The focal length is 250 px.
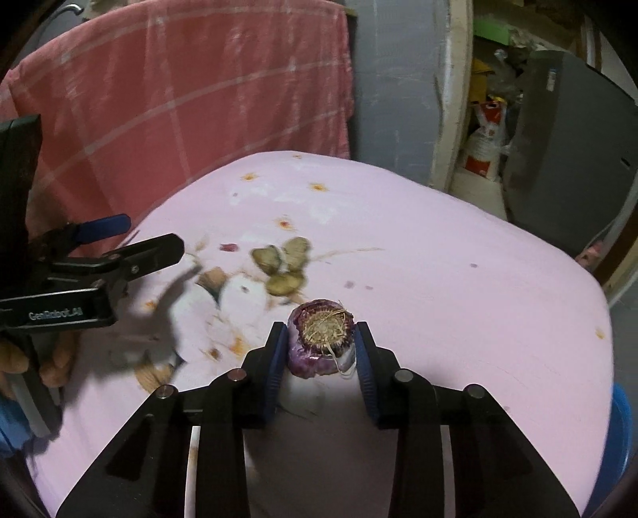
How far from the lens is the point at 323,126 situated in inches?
16.66

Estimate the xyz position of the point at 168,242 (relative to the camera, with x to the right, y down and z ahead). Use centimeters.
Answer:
(-8.5, -1.3, 12.2)

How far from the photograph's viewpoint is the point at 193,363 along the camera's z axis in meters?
0.108

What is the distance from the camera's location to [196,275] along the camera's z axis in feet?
0.495

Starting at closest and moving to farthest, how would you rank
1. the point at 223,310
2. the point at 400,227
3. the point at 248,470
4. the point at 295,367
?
the point at 248,470
the point at 295,367
the point at 223,310
the point at 400,227

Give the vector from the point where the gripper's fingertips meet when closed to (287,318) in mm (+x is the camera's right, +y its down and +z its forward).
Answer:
(-17, -8, 2)

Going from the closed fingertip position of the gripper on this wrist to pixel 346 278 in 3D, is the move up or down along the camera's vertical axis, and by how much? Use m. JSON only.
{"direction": "up", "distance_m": 0.029}

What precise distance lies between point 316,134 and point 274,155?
0.694 ft

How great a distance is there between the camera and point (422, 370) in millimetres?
105

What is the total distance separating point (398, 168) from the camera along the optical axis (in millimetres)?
589

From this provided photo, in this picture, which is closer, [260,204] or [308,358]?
[308,358]

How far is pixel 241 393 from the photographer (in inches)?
2.76

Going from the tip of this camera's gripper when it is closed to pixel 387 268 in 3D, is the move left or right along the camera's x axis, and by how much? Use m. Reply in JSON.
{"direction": "right", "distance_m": 0.044}

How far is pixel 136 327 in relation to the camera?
4.86 inches

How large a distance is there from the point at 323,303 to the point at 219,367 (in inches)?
2.43

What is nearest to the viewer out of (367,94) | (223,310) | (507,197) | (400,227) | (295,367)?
(295,367)

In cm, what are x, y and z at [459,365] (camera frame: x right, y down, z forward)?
(7.3, 5.1, 10.2)

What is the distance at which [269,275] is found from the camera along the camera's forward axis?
0.152 m

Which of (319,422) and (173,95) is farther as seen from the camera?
(173,95)

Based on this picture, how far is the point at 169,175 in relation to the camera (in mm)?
238

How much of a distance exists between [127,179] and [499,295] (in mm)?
344

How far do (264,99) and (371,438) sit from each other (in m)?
0.389

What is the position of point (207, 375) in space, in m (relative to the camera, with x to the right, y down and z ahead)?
(-0.053, 0.054, 0.103)

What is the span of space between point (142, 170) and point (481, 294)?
326 mm

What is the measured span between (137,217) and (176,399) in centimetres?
24.9

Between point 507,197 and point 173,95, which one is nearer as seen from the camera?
point 173,95

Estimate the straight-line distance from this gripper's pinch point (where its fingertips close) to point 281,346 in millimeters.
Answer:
34
